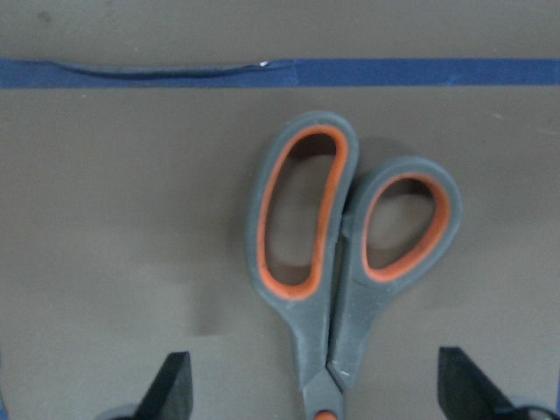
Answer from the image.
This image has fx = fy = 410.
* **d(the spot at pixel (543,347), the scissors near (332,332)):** 10 cm
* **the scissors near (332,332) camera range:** 16 cm
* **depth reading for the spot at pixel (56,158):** 15 cm
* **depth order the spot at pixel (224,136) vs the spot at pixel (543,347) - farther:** the spot at pixel (543,347)
